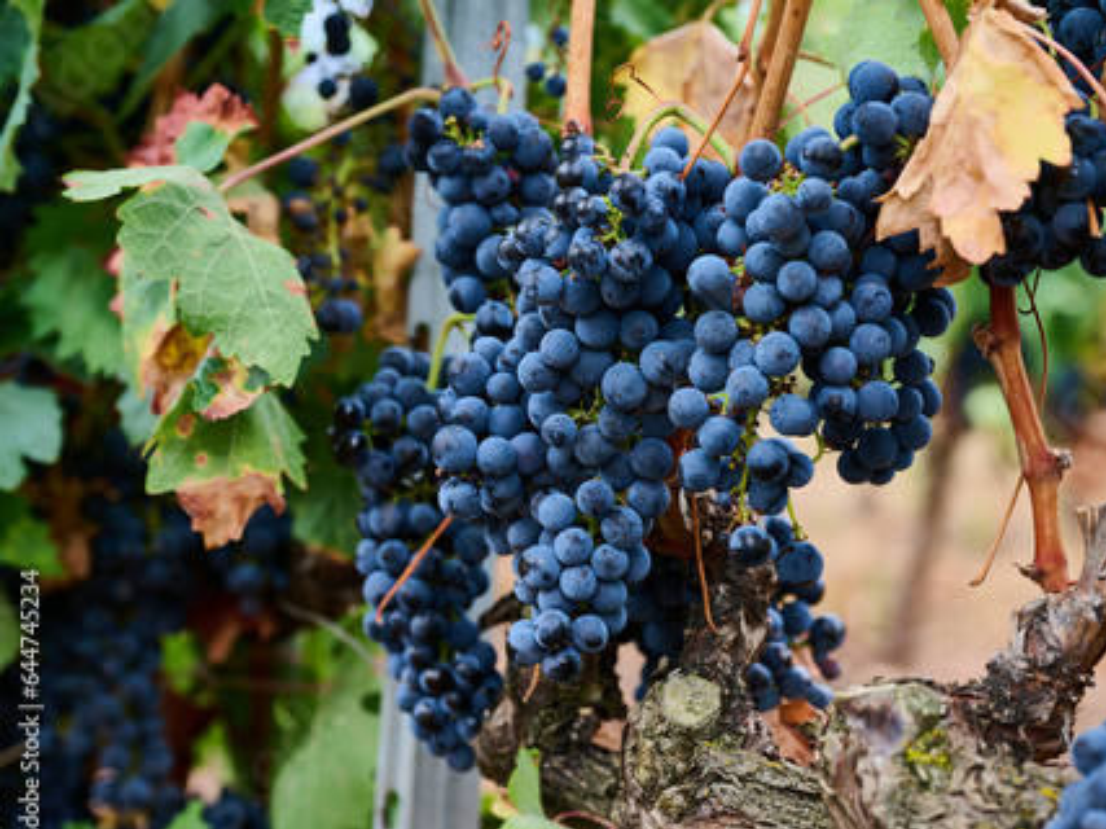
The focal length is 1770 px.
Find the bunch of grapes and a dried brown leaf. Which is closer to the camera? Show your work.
Bunch of grapes: pixel (410, 563), depth ≈ 63.1 cm
Dried brown leaf: pixel (690, 76), depth ≈ 75.3 cm
Compare the depths: 63.1 < 75.3
Closer to the camera: bunch of grapes
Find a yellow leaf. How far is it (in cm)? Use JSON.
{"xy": [982, 143], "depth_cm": 48.9}
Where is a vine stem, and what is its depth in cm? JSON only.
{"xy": [1029, 439], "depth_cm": 52.8}
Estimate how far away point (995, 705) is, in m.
0.516
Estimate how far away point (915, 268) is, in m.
0.517
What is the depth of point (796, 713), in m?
0.629
